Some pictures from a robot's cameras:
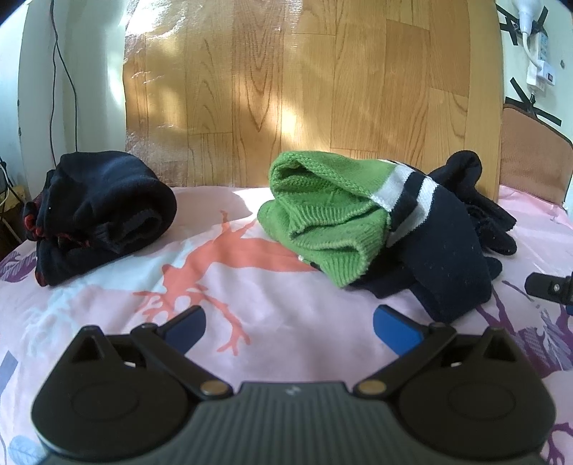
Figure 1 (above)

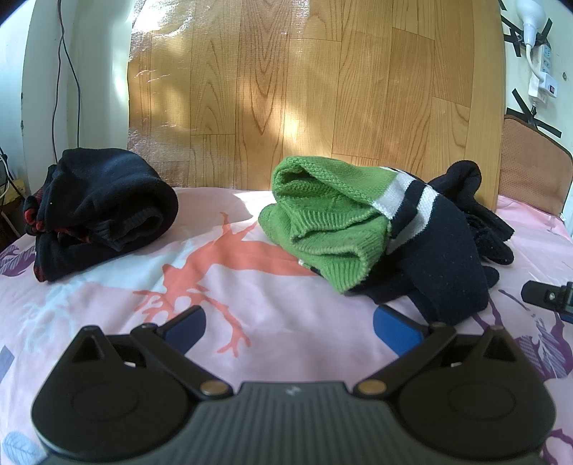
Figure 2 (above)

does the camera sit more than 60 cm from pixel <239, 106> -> no
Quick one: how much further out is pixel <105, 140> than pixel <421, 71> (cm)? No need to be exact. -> 6
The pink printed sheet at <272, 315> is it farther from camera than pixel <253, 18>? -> no
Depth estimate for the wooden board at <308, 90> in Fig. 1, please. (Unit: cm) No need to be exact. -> 41
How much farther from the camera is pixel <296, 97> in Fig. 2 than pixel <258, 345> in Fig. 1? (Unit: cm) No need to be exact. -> 25
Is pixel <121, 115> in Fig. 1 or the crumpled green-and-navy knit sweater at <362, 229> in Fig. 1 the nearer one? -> crumpled green-and-navy knit sweater at <362, 229> in Fig. 1
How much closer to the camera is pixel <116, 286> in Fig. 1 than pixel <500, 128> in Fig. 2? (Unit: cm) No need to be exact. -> 19
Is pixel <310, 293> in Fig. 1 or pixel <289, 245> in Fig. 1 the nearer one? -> pixel <310, 293> in Fig. 1
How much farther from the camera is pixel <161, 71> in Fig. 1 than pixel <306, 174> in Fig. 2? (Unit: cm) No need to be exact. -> 12
